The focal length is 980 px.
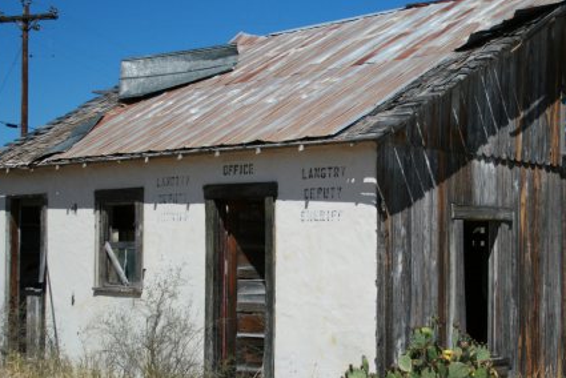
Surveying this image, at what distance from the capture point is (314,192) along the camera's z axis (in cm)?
942

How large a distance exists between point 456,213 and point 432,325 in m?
1.21

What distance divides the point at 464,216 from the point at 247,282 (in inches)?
99.7

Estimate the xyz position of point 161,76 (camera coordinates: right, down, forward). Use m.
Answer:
(-1.76, -1.64, 14.57)

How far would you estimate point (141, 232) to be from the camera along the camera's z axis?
1159 cm

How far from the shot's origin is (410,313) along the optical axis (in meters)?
9.08

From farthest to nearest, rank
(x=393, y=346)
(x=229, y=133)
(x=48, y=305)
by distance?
(x=48, y=305)
(x=229, y=133)
(x=393, y=346)

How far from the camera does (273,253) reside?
9.86 metres

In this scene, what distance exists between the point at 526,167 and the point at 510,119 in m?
0.59

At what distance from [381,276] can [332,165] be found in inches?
46.4

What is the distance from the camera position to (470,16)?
12.2m

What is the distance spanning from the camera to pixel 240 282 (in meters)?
10.8

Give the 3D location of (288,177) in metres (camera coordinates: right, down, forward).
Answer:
(0.05, -0.11, 9.70)

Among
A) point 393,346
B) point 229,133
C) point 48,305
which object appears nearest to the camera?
point 393,346

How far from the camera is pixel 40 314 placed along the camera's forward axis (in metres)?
13.4

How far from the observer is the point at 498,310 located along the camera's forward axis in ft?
33.4

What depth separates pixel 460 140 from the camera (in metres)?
9.77

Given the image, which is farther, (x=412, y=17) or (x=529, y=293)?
(x=412, y=17)

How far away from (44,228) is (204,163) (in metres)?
3.57

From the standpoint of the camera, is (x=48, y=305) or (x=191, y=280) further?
(x=48, y=305)

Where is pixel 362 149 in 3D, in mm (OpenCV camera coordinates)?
(728, -358, 8933)

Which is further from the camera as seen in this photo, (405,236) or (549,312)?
(549,312)

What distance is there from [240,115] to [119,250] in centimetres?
250
